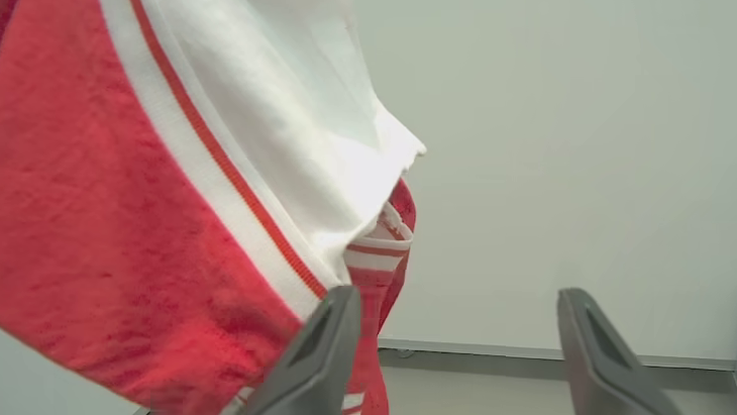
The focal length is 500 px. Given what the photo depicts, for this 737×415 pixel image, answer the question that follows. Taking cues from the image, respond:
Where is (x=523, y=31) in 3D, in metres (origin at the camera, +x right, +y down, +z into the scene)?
(0.196, -0.222, 0.628)

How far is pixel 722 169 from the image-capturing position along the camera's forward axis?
58.2cm

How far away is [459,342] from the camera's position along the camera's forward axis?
828 mm

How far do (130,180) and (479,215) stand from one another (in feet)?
2.068

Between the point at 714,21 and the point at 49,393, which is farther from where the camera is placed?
the point at 49,393

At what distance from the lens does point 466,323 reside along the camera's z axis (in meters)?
0.808

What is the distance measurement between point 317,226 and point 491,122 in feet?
1.878

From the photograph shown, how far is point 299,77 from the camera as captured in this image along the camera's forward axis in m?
0.158

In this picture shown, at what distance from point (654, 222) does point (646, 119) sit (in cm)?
14.3

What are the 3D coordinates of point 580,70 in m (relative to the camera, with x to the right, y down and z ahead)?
(0.267, -0.174, 0.615)

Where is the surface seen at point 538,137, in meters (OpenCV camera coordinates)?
(0.232, -0.095, 0.663)

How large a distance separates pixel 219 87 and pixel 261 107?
12mm

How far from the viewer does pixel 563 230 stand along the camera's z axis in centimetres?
69.0

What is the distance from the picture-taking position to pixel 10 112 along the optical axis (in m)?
0.148

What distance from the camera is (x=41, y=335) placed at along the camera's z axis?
14.8 centimetres

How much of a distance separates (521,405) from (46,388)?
69.0 centimetres

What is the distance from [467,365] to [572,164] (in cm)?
43.2

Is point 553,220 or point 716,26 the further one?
point 553,220

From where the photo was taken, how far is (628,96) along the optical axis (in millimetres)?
602

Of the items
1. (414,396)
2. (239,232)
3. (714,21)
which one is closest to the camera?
(239,232)

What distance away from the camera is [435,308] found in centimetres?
82.2

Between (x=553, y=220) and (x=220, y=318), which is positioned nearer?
(x=220, y=318)

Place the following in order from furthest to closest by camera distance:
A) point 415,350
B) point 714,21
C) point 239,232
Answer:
point 415,350 → point 714,21 → point 239,232
